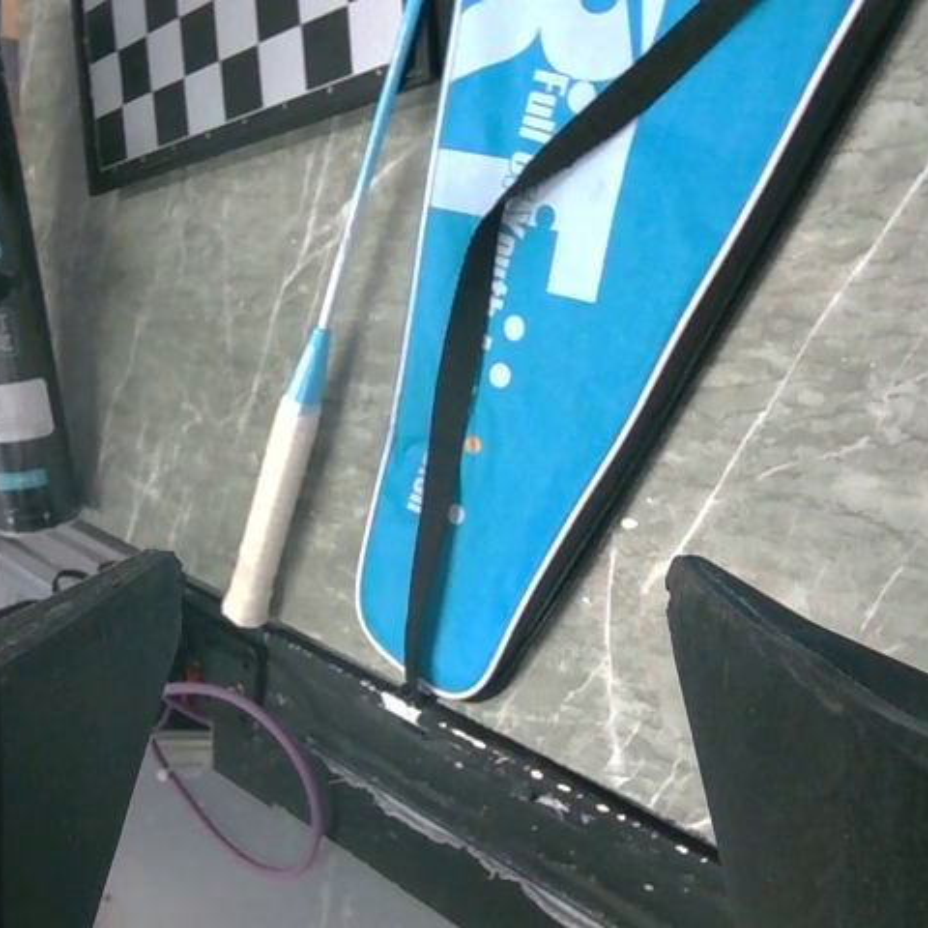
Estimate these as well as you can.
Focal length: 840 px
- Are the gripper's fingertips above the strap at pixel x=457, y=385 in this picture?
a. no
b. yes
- a
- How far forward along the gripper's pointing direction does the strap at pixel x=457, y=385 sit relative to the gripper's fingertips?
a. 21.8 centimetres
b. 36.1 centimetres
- a
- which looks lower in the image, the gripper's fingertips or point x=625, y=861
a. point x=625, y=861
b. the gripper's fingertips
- a
